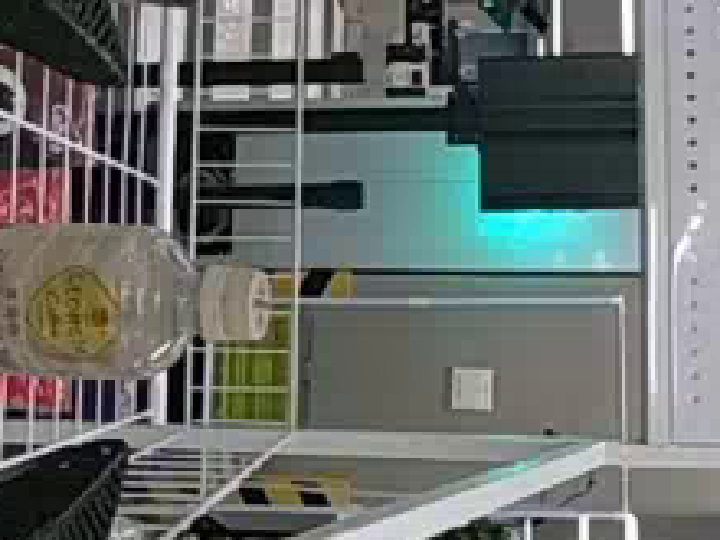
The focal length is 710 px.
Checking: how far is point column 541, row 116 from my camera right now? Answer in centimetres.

141.1

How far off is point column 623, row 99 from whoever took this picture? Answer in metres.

1.409

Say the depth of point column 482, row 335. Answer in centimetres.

211.8

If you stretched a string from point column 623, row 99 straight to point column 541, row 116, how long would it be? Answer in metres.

0.173

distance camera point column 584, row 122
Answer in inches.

55.2

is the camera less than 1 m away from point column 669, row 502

no

